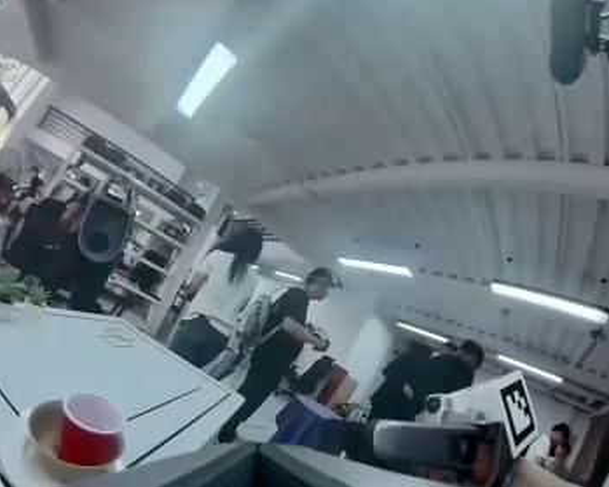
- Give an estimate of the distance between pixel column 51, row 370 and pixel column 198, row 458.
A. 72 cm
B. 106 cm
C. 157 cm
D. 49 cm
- D.
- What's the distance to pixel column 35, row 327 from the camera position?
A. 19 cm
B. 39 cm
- B.
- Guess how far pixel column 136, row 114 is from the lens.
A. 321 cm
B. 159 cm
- A.
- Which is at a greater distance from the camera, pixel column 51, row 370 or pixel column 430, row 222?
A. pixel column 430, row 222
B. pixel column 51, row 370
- A.
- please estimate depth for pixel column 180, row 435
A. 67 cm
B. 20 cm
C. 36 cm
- C.
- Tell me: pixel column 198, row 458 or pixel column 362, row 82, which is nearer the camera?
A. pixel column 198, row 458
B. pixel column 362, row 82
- A.
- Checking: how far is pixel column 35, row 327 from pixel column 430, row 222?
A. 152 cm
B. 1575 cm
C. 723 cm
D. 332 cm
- D.
